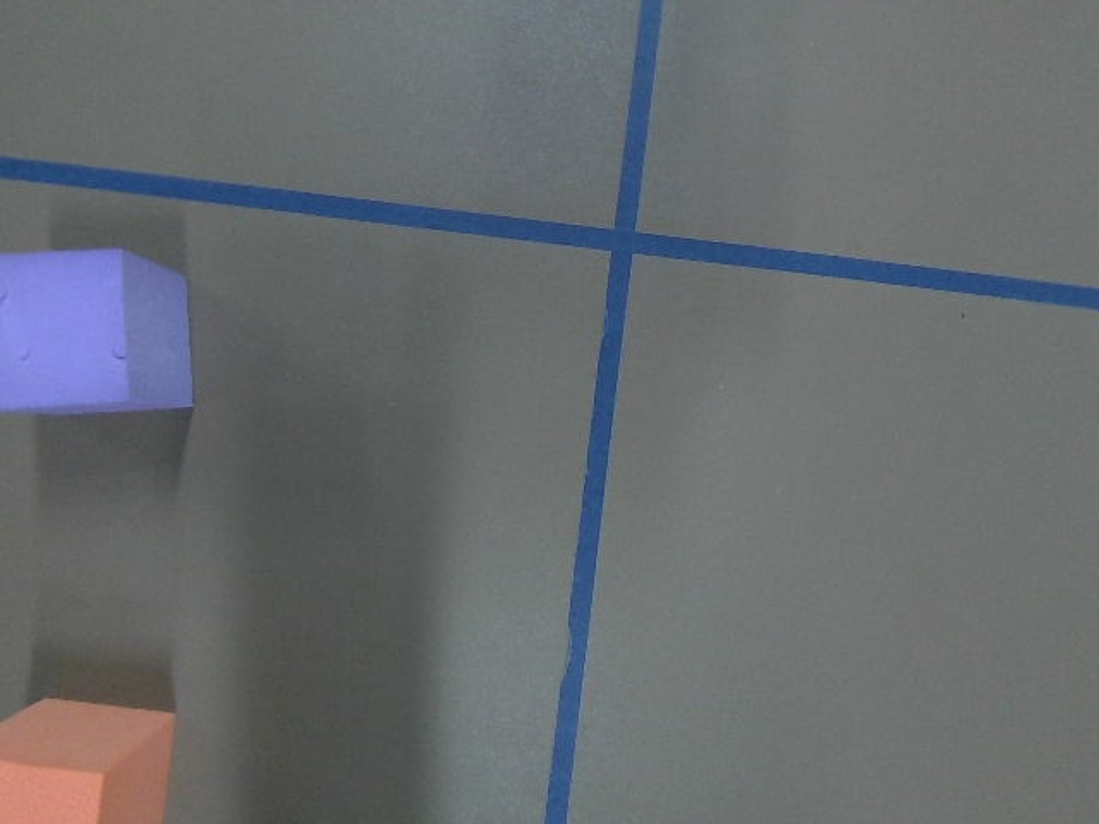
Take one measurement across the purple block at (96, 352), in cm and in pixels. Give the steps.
Actual size ≈ 6.2 cm
Edges: (96, 249), (96, 411)
Apparent size = 411 − 249 = 162 px
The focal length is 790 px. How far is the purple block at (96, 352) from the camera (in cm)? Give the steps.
Depth = focal length × actual size ÷ apparent size = 790 × 6.2 ÷ 162 = 30.2 cm
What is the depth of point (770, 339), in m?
0.372
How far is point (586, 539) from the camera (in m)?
0.368
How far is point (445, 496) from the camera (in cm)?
36.7
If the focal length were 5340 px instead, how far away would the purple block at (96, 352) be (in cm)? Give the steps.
Depth = focal length × actual size ÷ apparent size = 5340 × 6.2 ÷ 162 = 204.4 cm
